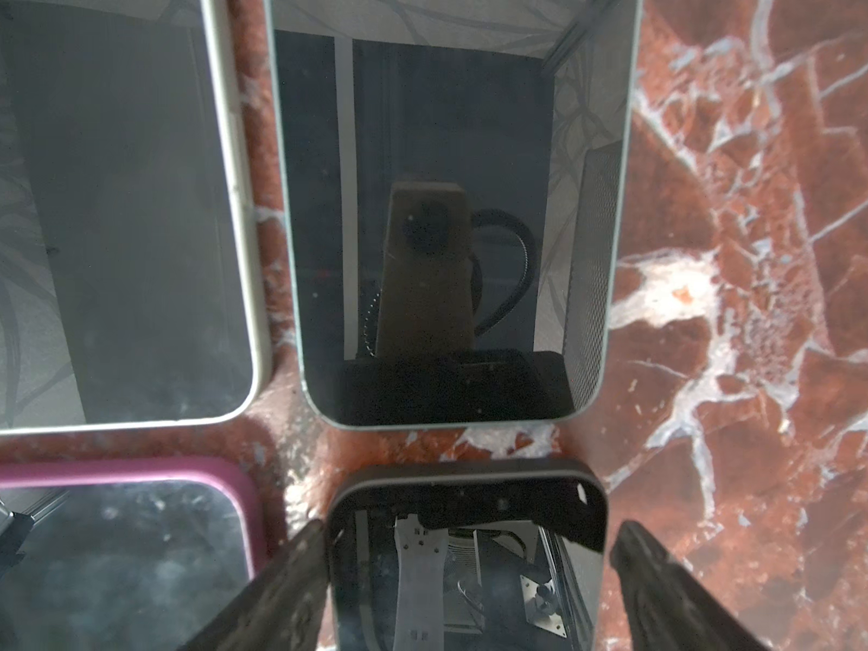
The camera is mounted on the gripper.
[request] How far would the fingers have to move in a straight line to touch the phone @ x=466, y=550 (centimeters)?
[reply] 0.4 cm
